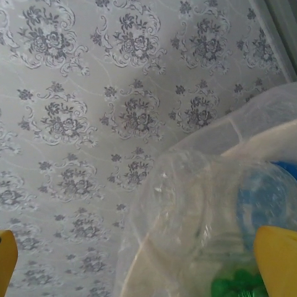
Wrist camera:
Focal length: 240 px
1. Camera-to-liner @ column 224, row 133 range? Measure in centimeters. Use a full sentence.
Relative to the camera, the liner @ column 224, row 133 sits at a depth of 16.6 centimeters.
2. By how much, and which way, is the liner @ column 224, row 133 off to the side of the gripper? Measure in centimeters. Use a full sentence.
Relative to the jaws, the side-to-side position of the liner @ column 224, row 133 is 6.3 centimeters right.
